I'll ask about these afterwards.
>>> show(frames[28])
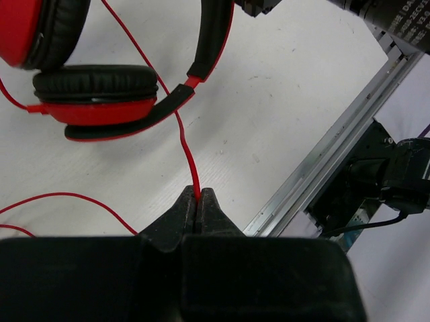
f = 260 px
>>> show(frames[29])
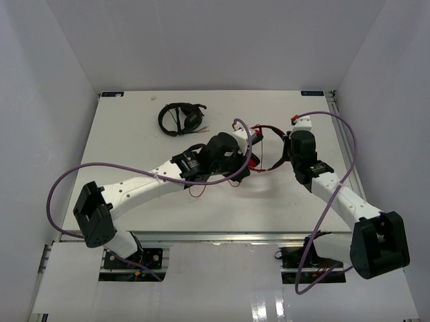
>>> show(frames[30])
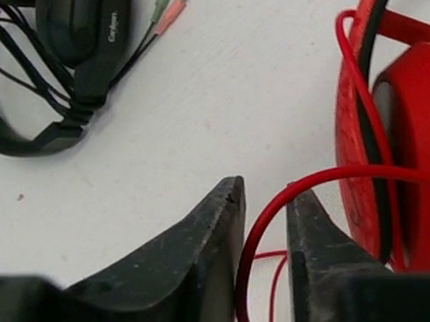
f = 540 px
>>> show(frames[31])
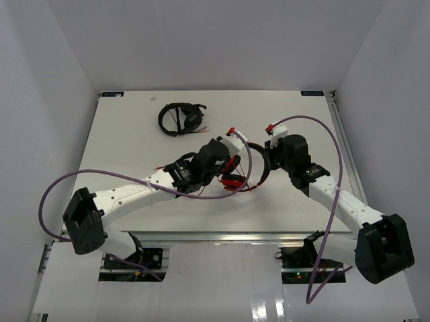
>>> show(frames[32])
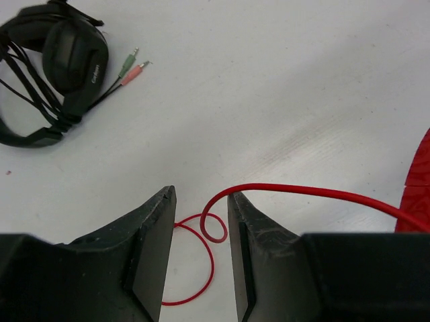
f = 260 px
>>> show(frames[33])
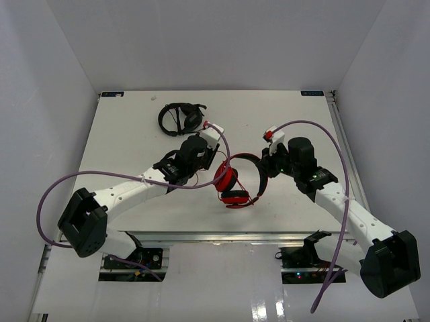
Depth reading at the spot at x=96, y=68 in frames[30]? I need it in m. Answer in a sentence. Looking through the camera, the spot at x=96, y=68 in frames[30] is about 0.417 meters away.
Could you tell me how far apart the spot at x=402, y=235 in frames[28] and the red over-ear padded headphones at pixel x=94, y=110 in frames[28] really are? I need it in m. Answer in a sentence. The distance separating the spot at x=402, y=235 in frames[28] and the red over-ear padded headphones at pixel x=94, y=110 in frames[28] is roughly 0.539 meters.
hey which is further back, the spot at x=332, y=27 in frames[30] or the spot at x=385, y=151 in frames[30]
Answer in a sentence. Of the spot at x=332, y=27 in frames[30] and the spot at x=385, y=151 in frames[30], the more distant from the viewpoint is the spot at x=332, y=27 in frames[30].
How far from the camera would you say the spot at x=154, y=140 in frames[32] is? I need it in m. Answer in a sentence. From the lens, the spot at x=154, y=140 in frames[32] is about 0.324 meters away.
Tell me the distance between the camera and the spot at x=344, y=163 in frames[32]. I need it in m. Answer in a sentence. The photo places the spot at x=344, y=163 in frames[32] at a depth of 0.284 meters.
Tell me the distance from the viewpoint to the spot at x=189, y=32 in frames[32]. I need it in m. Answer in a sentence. The spot at x=189, y=32 in frames[32] appears at a camera distance of 0.344 meters.
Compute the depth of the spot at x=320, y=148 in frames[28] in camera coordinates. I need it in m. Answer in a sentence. The spot at x=320, y=148 in frames[28] is at a depth of 0.413 meters.
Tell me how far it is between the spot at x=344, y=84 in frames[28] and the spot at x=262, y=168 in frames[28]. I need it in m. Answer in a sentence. Measured in 3D, the distance from the spot at x=344, y=84 in frames[28] to the spot at x=262, y=168 in frames[28] is 0.205 meters.
